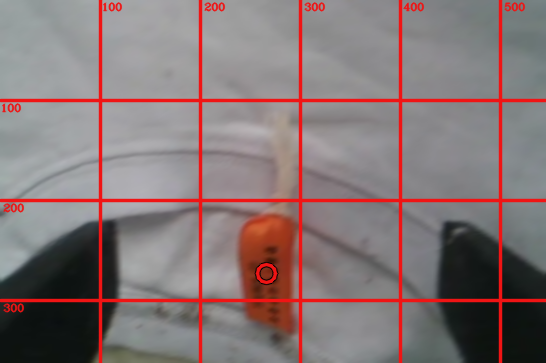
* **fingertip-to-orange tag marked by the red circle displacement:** left by 0.4 centimetres, then down by 1.0 centimetres, then forward by 0.8 centimetres
